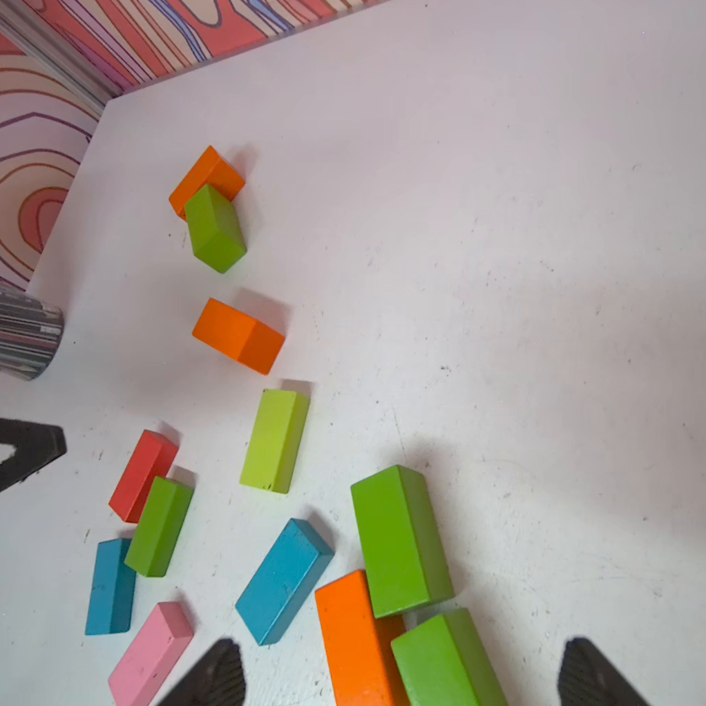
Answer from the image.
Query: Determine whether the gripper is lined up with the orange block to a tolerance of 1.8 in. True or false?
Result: false
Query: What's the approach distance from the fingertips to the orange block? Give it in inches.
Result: 3.1 in
